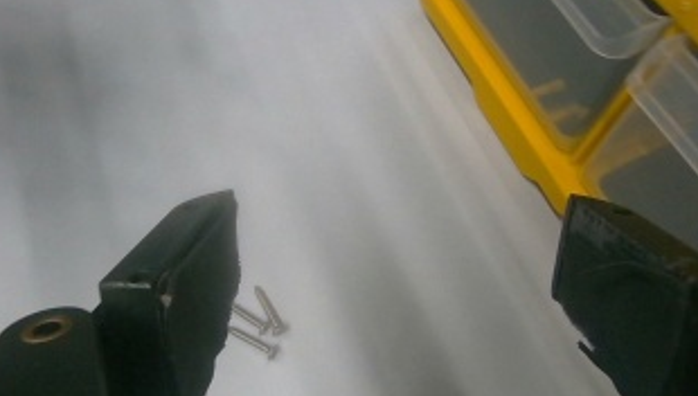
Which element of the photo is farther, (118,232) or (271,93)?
(271,93)

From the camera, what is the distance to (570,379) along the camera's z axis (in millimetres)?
200

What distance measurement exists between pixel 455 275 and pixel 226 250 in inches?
5.95

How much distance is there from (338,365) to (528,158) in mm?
127

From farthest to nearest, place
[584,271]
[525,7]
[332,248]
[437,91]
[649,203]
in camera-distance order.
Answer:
[437,91]
[332,248]
[525,7]
[649,203]
[584,271]

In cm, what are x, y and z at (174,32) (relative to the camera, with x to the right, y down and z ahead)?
(-10.3, -9.7, 28.8)

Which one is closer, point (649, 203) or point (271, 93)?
point (649, 203)

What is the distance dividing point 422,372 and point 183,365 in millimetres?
150

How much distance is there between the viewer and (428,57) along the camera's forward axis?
273 mm

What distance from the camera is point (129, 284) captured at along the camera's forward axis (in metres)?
0.066

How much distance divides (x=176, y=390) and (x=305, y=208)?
0.549 feet

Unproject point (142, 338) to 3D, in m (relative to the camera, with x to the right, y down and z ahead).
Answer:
(-0.029, 0.020, 0.068)

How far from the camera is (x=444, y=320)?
212 millimetres

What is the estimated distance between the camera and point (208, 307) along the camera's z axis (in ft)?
0.266

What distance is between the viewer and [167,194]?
0.242 metres

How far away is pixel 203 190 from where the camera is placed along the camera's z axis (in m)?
0.242

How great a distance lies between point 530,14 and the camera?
0.200 metres
